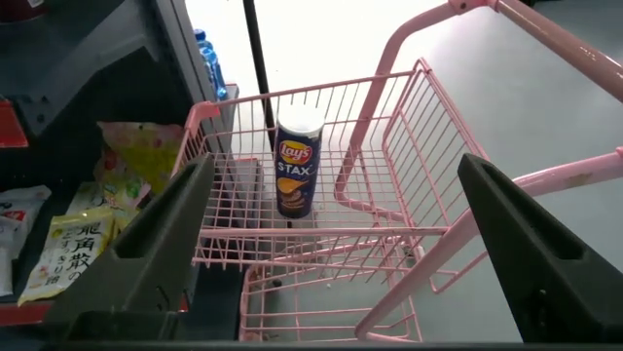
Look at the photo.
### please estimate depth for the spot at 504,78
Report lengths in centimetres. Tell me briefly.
186.7 cm or so.

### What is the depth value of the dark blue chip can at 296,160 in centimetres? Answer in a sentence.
The camera is 42.4 cm from the dark blue chip can at 296,160.

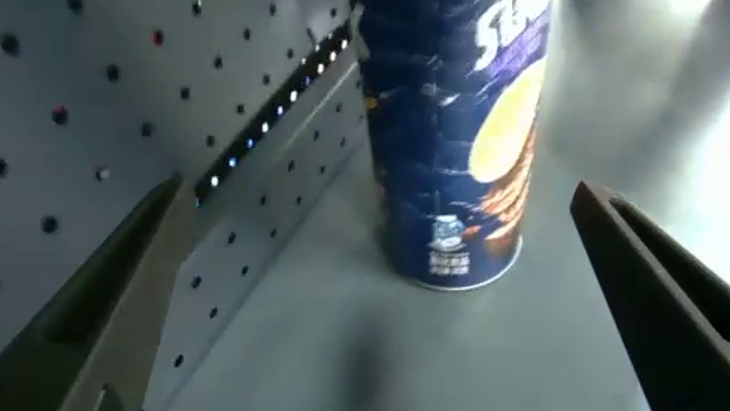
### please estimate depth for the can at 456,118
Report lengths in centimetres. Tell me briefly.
15.6 cm or so.

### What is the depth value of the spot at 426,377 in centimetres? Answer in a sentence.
The camera is 19.0 cm from the spot at 426,377.

